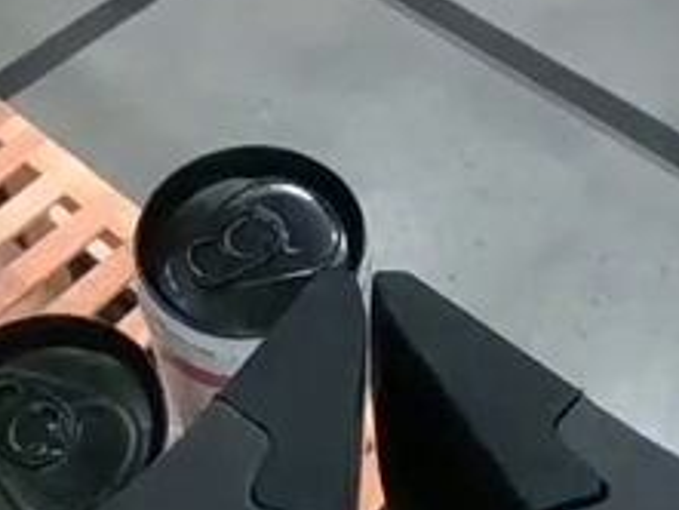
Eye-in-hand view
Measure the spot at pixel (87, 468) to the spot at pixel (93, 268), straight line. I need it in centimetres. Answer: Straight line: 21.7 centimetres.
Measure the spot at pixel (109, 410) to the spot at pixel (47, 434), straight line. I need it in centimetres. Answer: Straight line: 1.3 centimetres.
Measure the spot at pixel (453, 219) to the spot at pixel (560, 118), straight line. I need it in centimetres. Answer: Straight line: 31.0 centimetres.
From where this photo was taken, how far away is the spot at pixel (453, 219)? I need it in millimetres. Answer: Roughly 1659 millimetres.
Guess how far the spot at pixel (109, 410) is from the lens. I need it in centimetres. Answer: 20.9 centimetres, roughly.
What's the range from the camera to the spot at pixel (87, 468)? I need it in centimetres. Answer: Depth: 20.2 centimetres.
